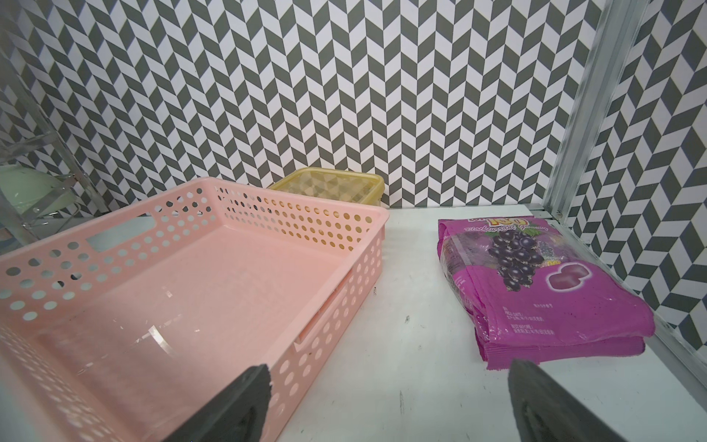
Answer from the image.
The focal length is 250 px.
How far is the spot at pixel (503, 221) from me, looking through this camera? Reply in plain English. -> 295 millimeters, roughly.
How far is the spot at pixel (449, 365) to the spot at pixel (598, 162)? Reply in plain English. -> roughly 376 millimeters
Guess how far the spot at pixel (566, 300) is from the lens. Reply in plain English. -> Around 192 millimeters.
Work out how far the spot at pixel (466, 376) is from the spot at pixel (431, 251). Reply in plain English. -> About 168 millimeters apart.
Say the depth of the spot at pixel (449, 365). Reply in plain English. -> It's roughly 220 millimeters from the lens.
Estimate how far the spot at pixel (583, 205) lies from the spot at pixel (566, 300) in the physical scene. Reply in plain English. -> They're about 300 millimeters apart.
